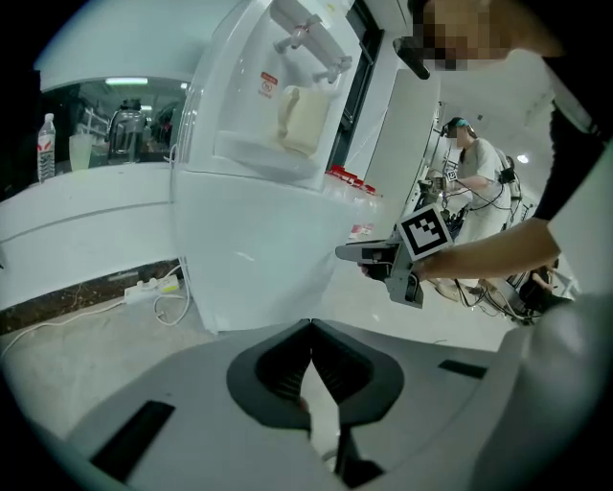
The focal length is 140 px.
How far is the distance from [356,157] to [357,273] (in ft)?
3.602

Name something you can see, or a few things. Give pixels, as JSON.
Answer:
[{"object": "power strip", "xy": [154, 285]}]

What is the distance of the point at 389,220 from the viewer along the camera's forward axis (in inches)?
45.61

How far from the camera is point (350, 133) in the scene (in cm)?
118.7

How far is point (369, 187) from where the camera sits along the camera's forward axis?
79.6 centimetres

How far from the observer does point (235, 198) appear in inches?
7.50

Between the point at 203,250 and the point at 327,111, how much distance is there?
30.0 centimetres

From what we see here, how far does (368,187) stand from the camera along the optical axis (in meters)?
0.797

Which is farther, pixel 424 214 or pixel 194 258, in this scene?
pixel 194 258

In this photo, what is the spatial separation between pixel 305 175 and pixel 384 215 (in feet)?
3.702

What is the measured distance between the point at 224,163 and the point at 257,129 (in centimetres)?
6.5

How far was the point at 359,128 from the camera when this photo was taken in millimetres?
1131

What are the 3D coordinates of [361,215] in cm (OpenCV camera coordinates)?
(35.0, -20.0, 89.3)

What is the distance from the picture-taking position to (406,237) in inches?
7.31

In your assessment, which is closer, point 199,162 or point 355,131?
point 199,162

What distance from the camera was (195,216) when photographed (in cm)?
17.1

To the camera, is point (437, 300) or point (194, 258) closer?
point (194, 258)

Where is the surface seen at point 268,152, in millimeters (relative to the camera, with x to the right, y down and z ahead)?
(-57, -137, 188)
